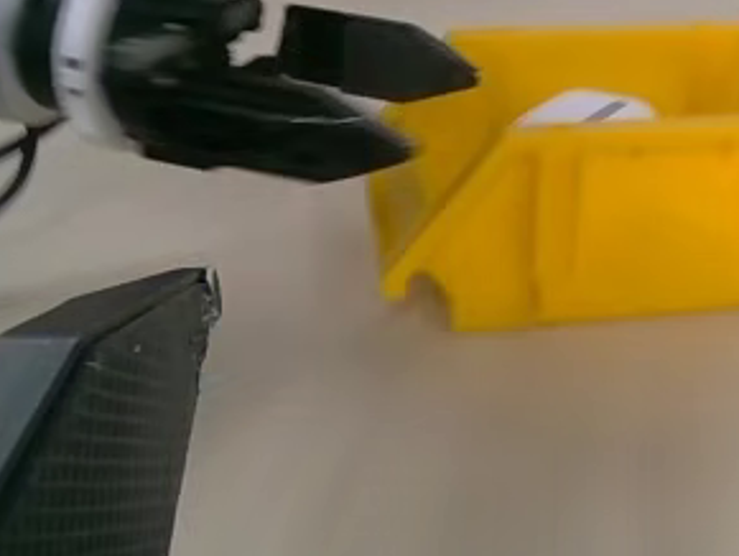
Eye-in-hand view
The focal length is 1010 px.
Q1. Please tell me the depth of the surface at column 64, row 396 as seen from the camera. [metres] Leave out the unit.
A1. 0.073

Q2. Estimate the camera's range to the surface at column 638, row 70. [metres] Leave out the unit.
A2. 0.437

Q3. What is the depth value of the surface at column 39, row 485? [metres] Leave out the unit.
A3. 0.068

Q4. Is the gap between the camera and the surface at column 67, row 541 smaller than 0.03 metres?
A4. No.

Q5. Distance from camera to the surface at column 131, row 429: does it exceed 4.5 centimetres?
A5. Yes.

